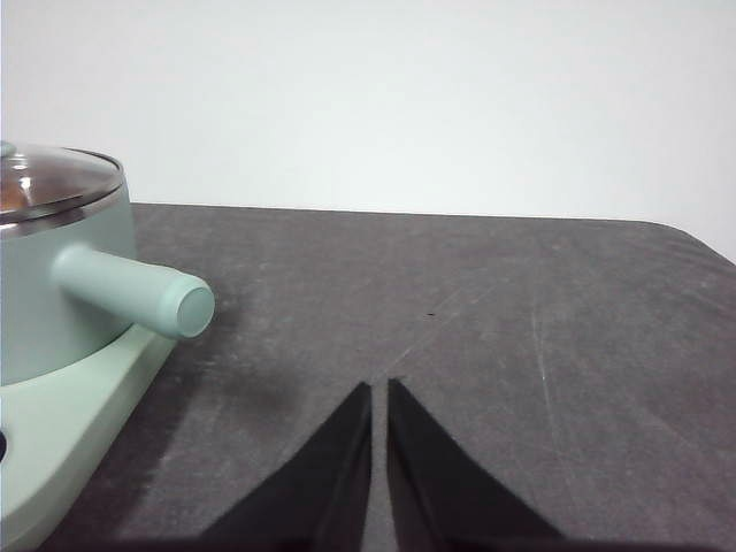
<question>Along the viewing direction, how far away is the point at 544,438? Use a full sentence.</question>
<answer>From the viewpoint of this photo, the point at 544,438 is 33 centimeters away.</answer>
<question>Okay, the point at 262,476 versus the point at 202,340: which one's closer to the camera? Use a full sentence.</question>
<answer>The nearer to the camera, of the point at 262,476 and the point at 202,340, is the point at 262,476.</answer>
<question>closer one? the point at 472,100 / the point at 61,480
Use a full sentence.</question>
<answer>Between the point at 472,100 and the point at 61,480, the one closer to the camera is the point at 61,480.</answer>
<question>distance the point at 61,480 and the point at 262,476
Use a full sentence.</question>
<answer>The point at 61,480 and the point at 262,476 are 10 centimeters apart.</answer>
